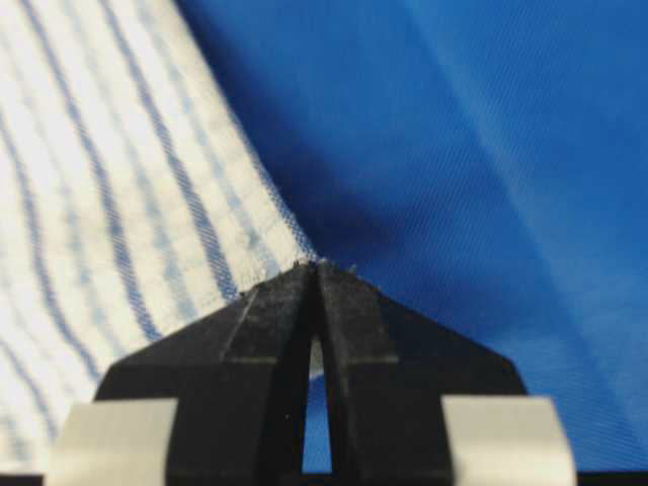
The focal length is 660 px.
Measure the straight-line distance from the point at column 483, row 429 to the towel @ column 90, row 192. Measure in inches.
Measured in 3D, the distance from the point at column 483, row 429 to the towel @ column 90, row 192 is 6.7 in.

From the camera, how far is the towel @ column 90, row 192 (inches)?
Seen from the camera, the towel @ column 90, row 192 lies at a depth of 8.3 in.

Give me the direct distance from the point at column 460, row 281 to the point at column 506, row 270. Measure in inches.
Going straight from the point at column 460, row 281 to the point at column 506, row 270 covers 0.6 in.

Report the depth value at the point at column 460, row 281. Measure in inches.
The distance between the lens and the point at column 460, row 281 is 8.6 in.

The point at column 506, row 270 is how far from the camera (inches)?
The point at column 506, row 270 has a depth from the camera of 8.5 in.

